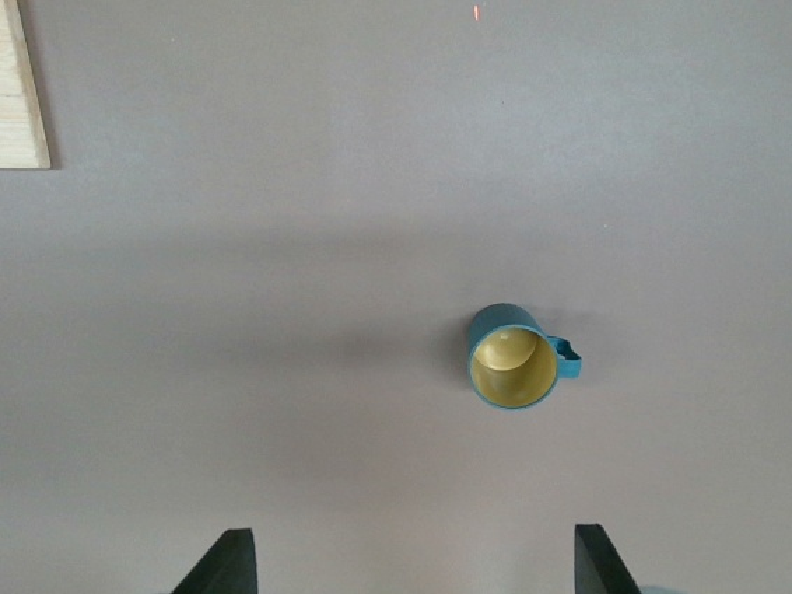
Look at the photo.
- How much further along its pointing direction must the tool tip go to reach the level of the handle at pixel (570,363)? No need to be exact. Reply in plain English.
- 34 centimetres forward.
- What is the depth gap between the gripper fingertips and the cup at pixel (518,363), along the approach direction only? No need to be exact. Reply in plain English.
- Looks like 42 centimetres.
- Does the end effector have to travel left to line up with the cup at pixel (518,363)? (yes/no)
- No
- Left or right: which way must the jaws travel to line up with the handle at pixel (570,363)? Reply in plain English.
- I'd say right.
